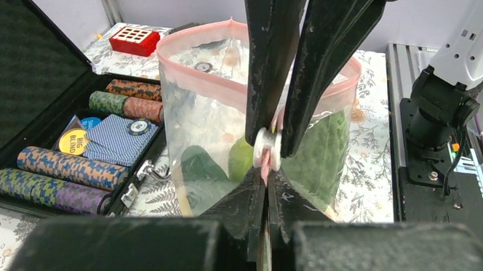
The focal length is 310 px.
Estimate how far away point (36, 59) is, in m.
0.545
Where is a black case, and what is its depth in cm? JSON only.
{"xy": [30, 81], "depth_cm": 53.4}
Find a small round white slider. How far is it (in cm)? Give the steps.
Pixel: (268, 139)
Edge pixels: (253, 149), (280, 149)
Size in the image = 280 - 253 = 27 px
Physical size ≈ 1.0 cm
Depth = focal length · physical size / size in the image = 310 · 1.0 / 27 = 11.5 cm
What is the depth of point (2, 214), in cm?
45.1
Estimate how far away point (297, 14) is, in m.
0.117
